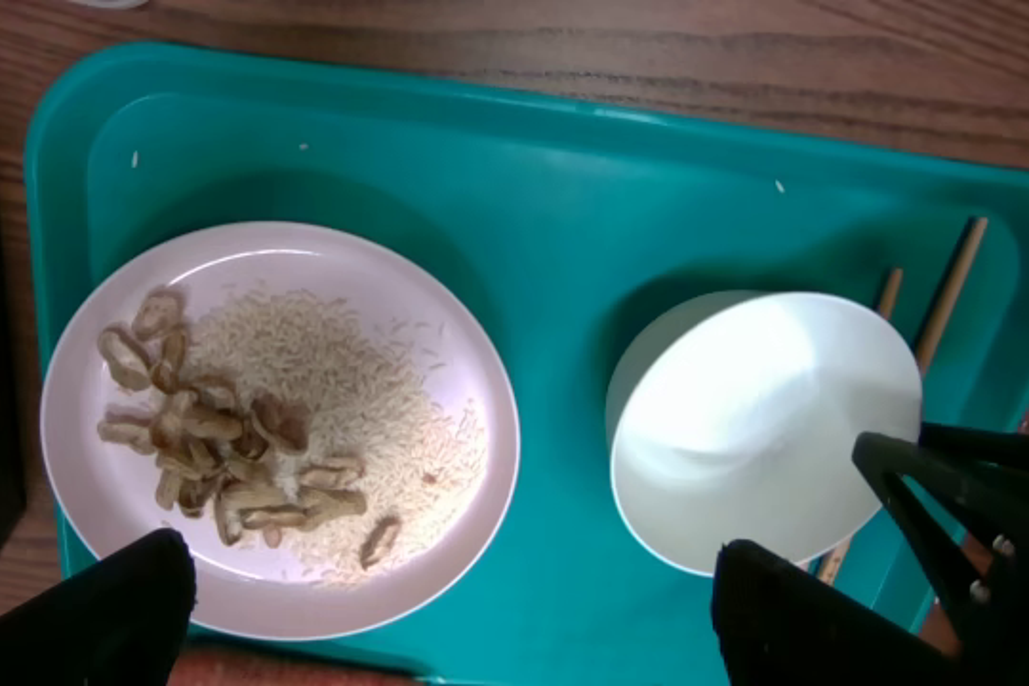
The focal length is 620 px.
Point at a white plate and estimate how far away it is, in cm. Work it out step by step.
Location: (227, 260)
Edge pixels: (87, 298), (478, 558)
Size in pixels = √((478 − 87)² + (558 − 298)²) = 470 px
Actual size ≈ 18.6 cm
Distance = focal length × actual size ÷ size in pixels = 620 × 18.6 ÷ 470 = 24.5 cm
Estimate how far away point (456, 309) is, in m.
0.23
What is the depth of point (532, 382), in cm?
26.7
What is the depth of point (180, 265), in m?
0.23
